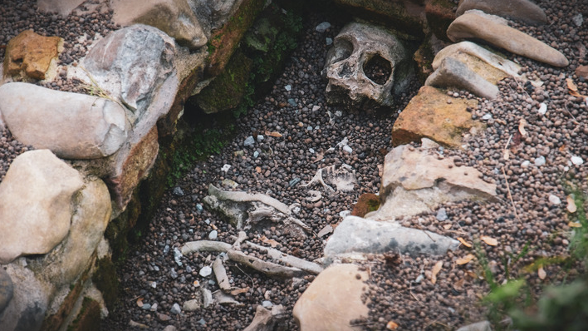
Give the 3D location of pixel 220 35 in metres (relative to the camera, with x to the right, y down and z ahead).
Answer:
(-0.59, -1.04, 3.89)

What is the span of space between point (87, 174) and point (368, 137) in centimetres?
235

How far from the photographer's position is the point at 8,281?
251 cm

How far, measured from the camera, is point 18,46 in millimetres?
3256

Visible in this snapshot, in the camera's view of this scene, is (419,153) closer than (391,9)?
Yes

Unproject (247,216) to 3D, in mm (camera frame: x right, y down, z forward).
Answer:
(-363, 402, 3827)

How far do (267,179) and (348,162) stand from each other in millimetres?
712

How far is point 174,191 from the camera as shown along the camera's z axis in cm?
401

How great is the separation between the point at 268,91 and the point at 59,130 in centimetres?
212

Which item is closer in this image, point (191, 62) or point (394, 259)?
point (394, 259)

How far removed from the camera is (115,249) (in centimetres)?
347

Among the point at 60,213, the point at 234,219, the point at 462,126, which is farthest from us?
the point at 234,219

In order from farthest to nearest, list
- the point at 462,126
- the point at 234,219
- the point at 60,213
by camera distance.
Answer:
the point at 234,219, the point at 462,126, the point at 60,213

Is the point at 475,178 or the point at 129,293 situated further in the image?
the point at 129,293

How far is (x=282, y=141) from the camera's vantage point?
434 centimetres

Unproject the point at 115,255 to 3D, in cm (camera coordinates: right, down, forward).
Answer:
(-129, 65, 350)

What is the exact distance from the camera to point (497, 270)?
102 inches

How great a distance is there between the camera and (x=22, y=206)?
8.75 feet

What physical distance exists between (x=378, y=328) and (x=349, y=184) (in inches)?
66.3

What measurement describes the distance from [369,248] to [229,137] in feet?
6.52

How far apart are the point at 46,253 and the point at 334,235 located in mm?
1628

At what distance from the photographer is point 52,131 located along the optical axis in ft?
9.61

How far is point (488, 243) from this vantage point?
2.71m
